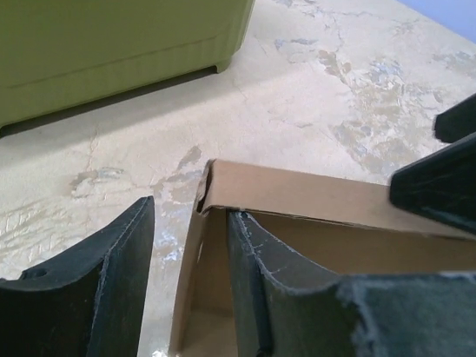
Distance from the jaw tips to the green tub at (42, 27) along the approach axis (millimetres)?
Approximately 144mm.
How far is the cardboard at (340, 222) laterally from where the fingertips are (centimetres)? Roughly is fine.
6cm right.
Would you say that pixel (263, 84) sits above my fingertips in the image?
Yes.
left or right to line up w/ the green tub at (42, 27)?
Left.
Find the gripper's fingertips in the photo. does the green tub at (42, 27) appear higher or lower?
Higher.
